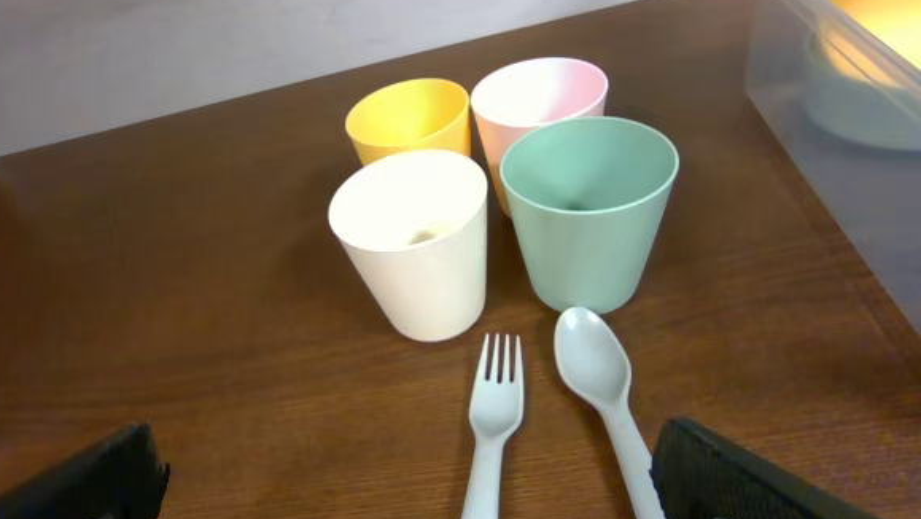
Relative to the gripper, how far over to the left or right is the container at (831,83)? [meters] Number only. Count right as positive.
+0.203

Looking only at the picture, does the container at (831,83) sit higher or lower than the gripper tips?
Higher

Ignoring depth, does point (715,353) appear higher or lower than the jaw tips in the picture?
Higher

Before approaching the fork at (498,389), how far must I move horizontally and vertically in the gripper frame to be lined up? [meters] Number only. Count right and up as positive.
(+0.042, -0.094)

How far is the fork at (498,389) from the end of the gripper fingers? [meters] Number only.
0.167

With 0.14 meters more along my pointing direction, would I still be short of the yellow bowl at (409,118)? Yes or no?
Yes

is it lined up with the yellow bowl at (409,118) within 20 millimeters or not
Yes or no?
Yes

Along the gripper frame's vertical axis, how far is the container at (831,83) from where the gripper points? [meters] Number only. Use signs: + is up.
+0.043

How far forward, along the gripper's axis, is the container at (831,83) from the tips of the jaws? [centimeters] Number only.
19.2

